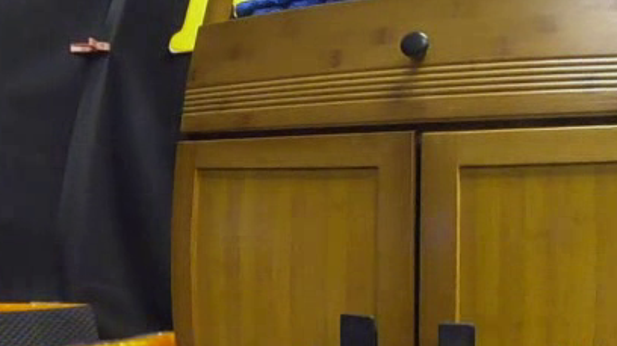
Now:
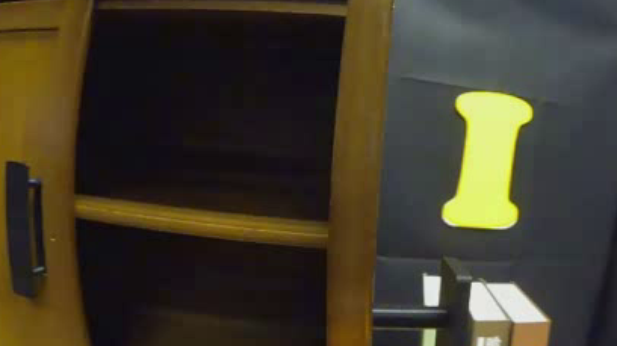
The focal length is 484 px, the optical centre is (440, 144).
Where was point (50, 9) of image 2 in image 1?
[359, 145]
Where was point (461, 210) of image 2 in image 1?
out of view
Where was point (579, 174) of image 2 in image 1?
out of view
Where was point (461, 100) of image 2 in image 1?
out of view
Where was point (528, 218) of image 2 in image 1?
out of view
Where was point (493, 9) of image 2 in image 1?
out of view
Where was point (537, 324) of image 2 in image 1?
out of view
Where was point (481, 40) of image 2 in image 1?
out of view
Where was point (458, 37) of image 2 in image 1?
out of view
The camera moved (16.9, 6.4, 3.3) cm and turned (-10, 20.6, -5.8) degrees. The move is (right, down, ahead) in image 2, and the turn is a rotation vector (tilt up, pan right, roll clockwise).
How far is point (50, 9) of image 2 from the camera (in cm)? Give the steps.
In image 1: (359, 145)
Lens distortion: too large to triangulate
Depth ≈ 35.5 cm
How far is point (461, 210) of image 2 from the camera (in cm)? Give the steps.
In image 1: out of view, so can't triangulate
Depth ≈ 102.5 cm
